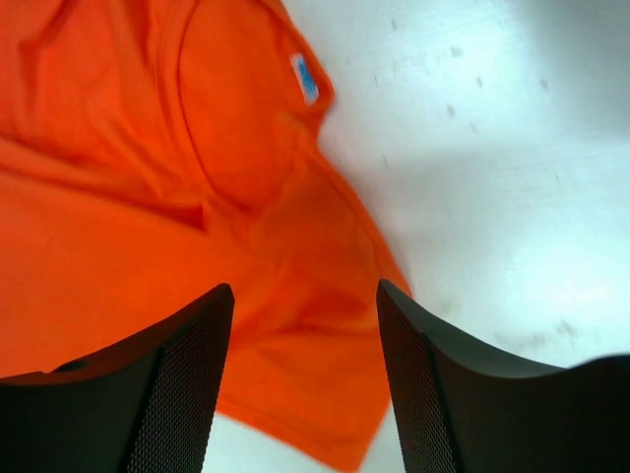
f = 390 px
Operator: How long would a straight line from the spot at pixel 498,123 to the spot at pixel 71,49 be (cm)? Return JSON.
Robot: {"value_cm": 27.8}
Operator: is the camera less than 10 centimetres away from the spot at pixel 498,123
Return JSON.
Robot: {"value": false}
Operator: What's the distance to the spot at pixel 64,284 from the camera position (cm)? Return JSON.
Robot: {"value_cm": 32.3}
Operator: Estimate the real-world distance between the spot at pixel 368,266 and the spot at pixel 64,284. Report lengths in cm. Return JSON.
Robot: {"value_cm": 25.9}
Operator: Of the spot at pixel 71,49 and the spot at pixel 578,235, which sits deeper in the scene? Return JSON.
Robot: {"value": "spot at pixel 71,49"}
